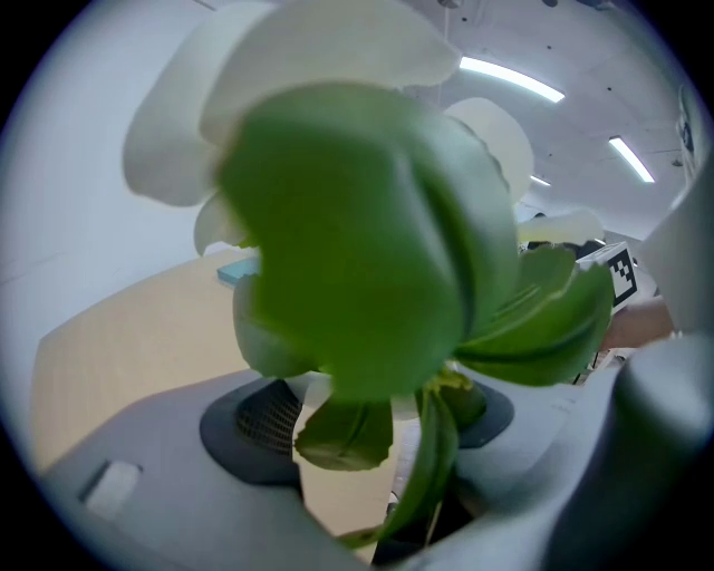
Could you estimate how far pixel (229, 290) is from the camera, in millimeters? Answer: Its depth is about 444 mm.
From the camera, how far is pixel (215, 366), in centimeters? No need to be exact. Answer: It's about 23 cm away.
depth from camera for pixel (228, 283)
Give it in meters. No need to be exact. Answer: Depth: 0.48 m.
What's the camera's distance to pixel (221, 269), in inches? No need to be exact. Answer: I'd say 20 in.
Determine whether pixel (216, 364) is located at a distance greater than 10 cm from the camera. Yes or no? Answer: yes
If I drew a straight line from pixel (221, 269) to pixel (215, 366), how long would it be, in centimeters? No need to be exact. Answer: Around 40 cm.
